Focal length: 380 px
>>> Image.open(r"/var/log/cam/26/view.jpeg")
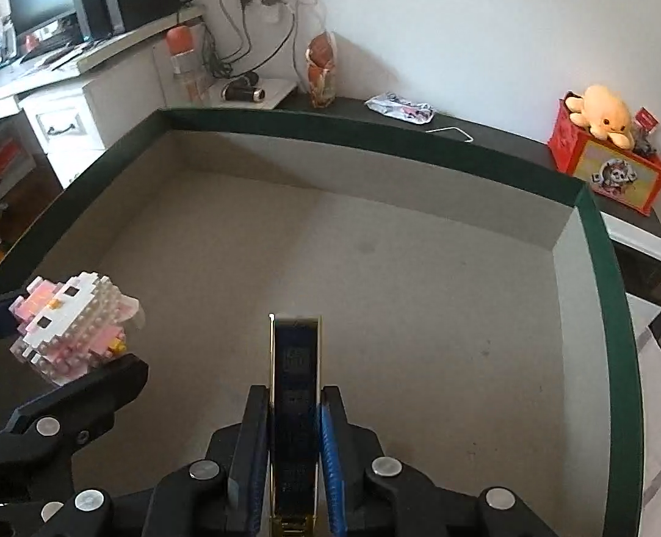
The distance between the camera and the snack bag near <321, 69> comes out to 0.929 meters.
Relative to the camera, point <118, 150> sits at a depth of 0.195 meters.
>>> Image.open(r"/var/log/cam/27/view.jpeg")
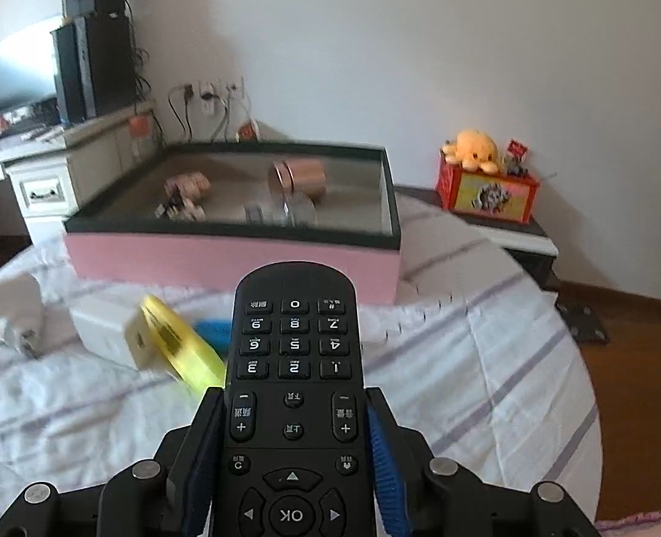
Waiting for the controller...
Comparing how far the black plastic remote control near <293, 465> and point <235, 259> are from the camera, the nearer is the black plastic remote control near <293, 465>.
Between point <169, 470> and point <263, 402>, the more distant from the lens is point <263, 402>.
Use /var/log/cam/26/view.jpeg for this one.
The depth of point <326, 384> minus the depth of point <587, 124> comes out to -0.561 meters.
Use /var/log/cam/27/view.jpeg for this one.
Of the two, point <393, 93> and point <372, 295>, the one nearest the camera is point <372, 295>.
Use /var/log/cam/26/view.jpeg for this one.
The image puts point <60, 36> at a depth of 0.916 meters.
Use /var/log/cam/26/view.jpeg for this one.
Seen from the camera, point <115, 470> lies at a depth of 0.119 meters.
